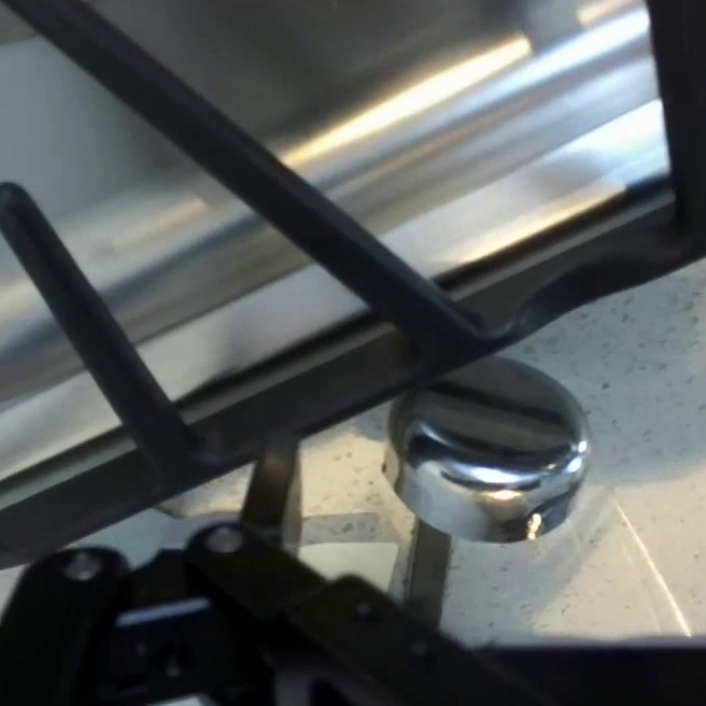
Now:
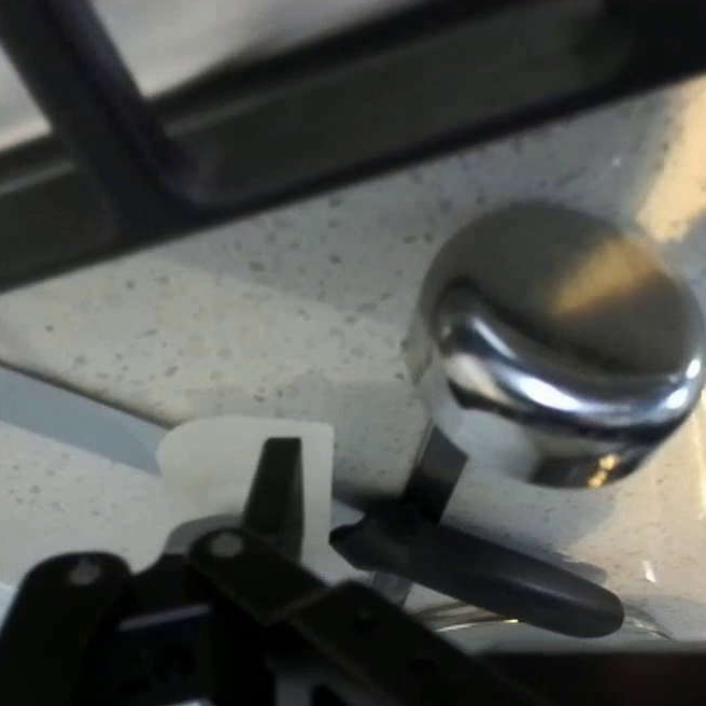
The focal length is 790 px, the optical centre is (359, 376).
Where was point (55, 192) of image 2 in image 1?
[120, 468]
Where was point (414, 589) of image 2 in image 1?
out of view
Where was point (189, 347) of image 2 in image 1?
hidden
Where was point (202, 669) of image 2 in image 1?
on the gripper
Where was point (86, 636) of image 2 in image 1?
on the gripper
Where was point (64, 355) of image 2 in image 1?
hidden
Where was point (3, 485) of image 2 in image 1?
hidden
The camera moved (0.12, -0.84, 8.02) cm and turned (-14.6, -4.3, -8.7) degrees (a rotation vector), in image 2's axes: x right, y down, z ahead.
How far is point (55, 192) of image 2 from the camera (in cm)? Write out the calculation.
Match in image 1: (120, 468)
Lens distortion: small
Without the rotation = (120, 468) rotated by (14.6, 4.3, 8.7) degrees = (186, 234)
Shift in x = 186 - 55 = 131 px
Pixels from centre = 186 - 359 = -173 px
Depth = (focal length · move right - pixels from centre · move ahead) / shift = (790 · 0.12 - (-173) · 8.02) / 131 = (94.8 - (-1387.46)) / 131 = 1482.26 / 131 = 11.3 cm
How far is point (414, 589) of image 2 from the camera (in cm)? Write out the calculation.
Match in image 1: out of view, so can't triangulate
Depth by eye ≈ 32.8 cm
